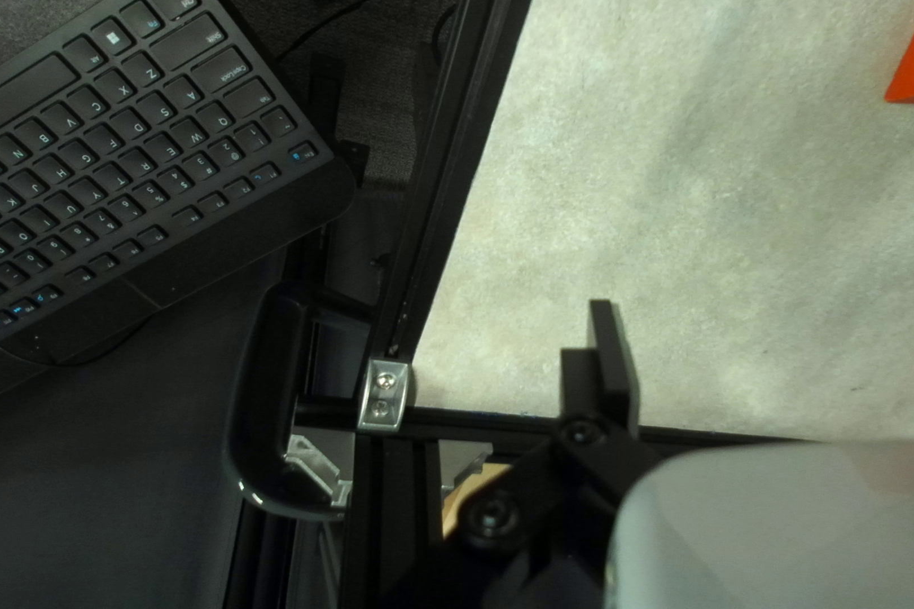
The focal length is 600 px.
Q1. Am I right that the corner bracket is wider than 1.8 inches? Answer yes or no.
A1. No.

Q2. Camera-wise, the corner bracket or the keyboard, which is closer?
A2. The corner bracket.

